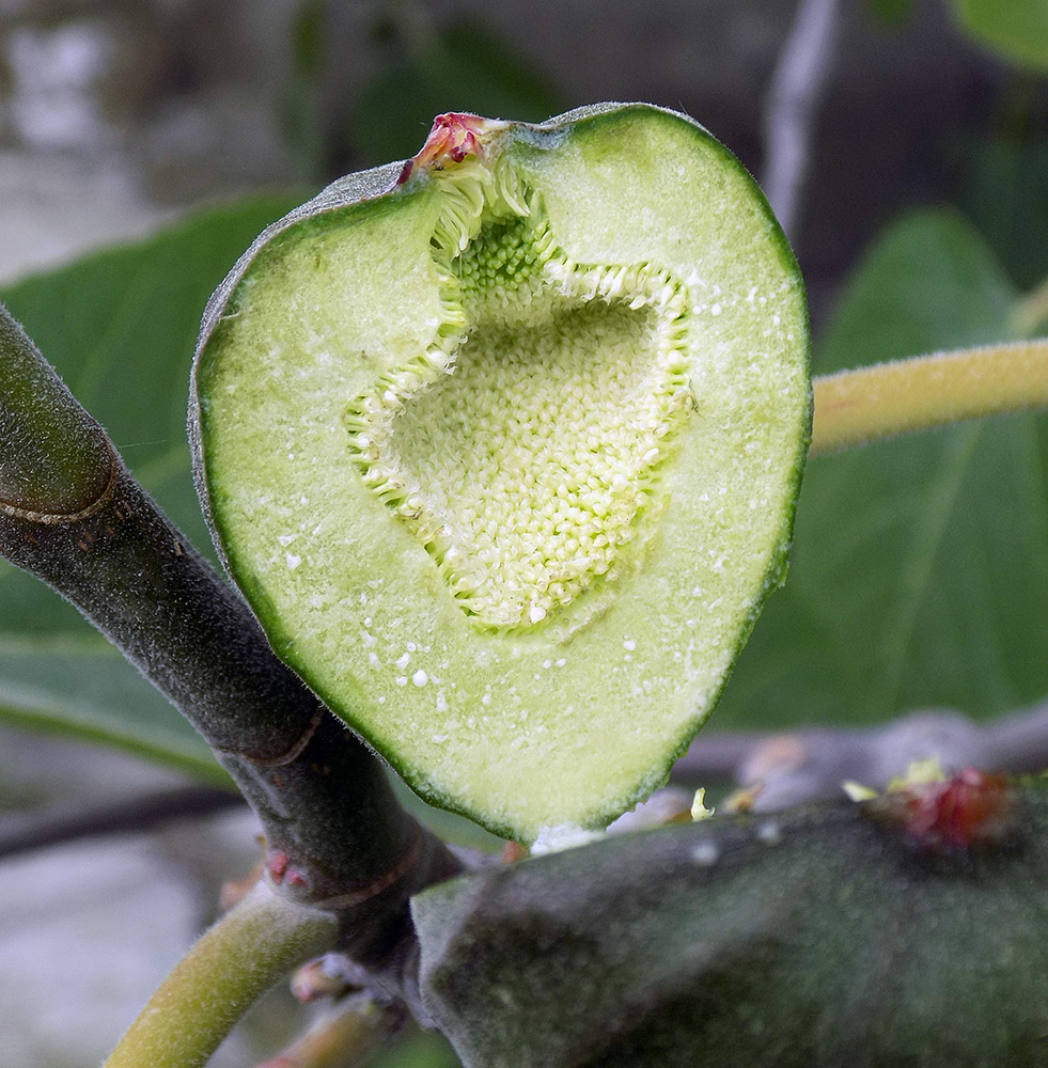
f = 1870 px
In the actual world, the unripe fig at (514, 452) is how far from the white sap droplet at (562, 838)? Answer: Approximately 2.6 cm.
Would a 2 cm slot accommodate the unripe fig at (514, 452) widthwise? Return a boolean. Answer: False
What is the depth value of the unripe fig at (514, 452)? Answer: It's about 12.5 cm away.
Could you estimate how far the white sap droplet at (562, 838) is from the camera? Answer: The camera is 12.0 cm from the white sap droplet at (562, 838).
